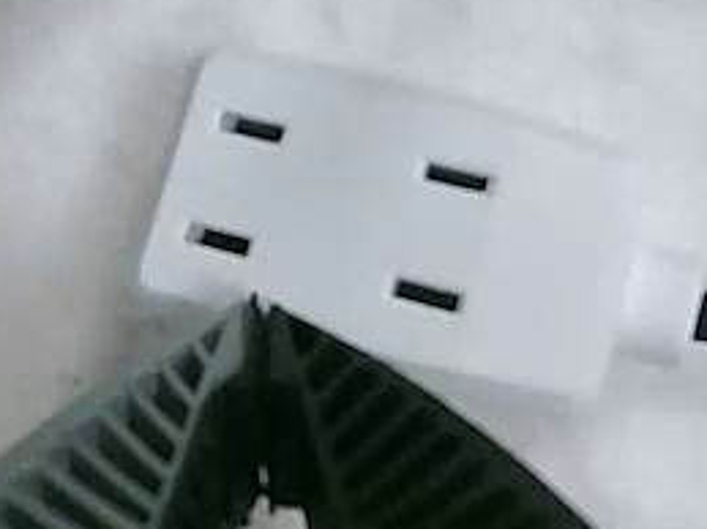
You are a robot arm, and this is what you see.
(1) What is the distance between the point at (28, 126) and the point at (588, 151), measured point to point, in inches? Leave out the unit.
Solution: 2.4
(2) Can you measure the point at (580, 274) to the point at (25, 323), in inches? Leave out the unit.
Solution: 2.4
(3) How far is the point at (367, 34) from me, looking through this camera, in inches? Leave out the unit.
Solution: 5.1
(4) How far is the point at (99, 42) located from the point at (476, 134), in inches? Leave out the unit.
Solution: 1.7
